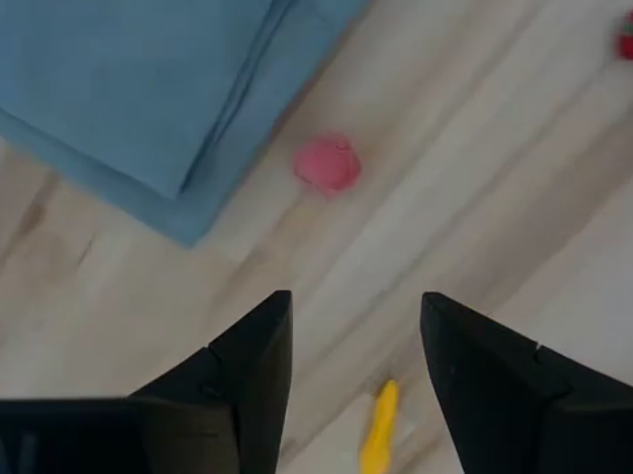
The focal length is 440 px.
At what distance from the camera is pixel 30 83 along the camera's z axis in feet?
0.556

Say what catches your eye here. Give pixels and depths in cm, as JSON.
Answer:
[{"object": "grey cloth", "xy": [140, 86], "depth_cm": 17.0}, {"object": "pink fruit", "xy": [325, 164], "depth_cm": 18.3}]

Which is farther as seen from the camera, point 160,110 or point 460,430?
point 160,110

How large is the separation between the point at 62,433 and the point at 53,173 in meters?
0.191

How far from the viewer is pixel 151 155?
0.175 m

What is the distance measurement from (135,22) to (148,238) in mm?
93

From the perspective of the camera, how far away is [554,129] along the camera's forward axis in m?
0.197

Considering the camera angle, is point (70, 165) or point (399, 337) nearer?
point (70, 165)

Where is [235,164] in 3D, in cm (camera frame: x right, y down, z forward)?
(-3.4, -3.1, 18.5)

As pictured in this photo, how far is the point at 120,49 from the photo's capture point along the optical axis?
167 mm

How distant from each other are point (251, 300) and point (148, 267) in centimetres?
5.2

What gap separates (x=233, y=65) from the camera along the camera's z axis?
0.554ft

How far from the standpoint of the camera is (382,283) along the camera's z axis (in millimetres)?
219

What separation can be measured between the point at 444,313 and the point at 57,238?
18.7cm

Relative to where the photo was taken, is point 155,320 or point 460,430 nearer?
point 460,430

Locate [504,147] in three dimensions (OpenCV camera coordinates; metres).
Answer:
(0.086, -0.041, 0.199)

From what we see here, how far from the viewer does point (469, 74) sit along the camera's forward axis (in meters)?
0.188

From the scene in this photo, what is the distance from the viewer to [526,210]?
209mm
